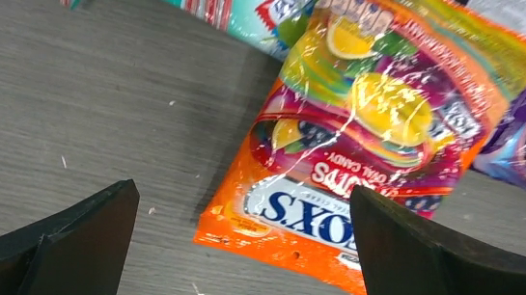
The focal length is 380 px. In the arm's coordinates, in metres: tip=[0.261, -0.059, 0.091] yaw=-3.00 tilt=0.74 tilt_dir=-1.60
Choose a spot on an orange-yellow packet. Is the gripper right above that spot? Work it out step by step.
Orange-yellow packet: pixel (363, 147)
Going straight down, the gripper lands at: (222, 156)
Gap right in the image ≈ 0.075 m
Gap up in the image ≈ 0.009 m
Image right, in the arm's axes = (cos(yaw), sin(yaw)) = (cos(-3.00), sin(-3.00)) = (-0.990, -0.141)
Image up, in the arm's axes = (-sin(yaw), cos(yaw)) = (0.141, -0.990)
Move = gap right × image right + gap up × image up = 0.075 × (-0.990, -0.141) + 0.009 × (0.141, -0.990) = (-0.073, -0.019) m
Goal = tip + move = (0.261, -0.059) + (-0.073, -0.019) = (0.188, -0.078) m
Distance to move = √((-0.073)² + (-0.019)²) = 0.075 m
Lined up (within 0.02 m)? 0.075 ≥ 0.02, so no
